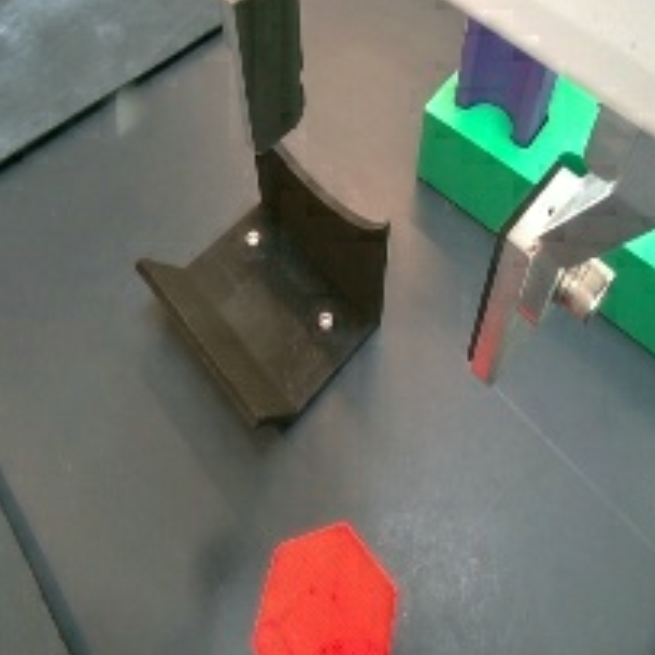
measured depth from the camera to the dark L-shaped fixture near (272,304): 0.34 meters
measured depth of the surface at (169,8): 0.47 meters
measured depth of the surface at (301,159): 0.41 meters
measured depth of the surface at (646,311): 0.31 meters
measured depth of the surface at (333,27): 0.49 meters
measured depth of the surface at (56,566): 0.28 meters
